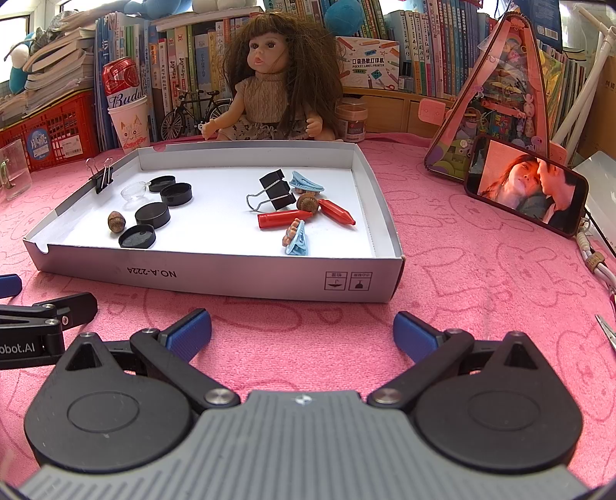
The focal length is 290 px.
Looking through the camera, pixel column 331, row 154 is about 34.0 centimeters away.
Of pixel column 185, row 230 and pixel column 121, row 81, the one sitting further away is pixel column 121, row 81.
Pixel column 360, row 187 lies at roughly 29.1 centimeters from the camera.
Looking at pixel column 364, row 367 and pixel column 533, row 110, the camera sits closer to pixel column 364, row 367.
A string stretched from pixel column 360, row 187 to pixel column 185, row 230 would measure 17.7 centimeters.
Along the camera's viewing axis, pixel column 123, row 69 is 34.4 centimeters out.
